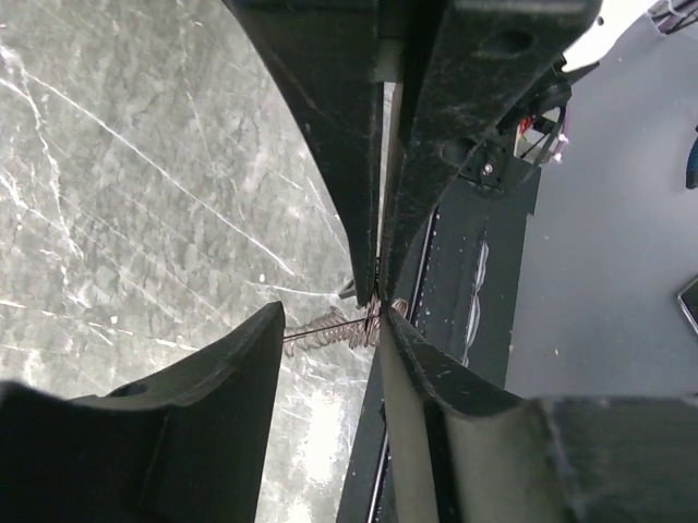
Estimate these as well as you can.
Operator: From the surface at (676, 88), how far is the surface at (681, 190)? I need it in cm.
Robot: 15.8 centimetres.
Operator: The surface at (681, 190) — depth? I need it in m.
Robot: 0.587 metres.
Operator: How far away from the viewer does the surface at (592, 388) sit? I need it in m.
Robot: 0.503 metres.
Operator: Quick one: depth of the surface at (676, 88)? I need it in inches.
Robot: 24.4 inches.
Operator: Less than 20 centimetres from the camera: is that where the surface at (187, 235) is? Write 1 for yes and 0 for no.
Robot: 0
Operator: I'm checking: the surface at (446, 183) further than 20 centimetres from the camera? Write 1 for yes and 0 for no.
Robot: 0
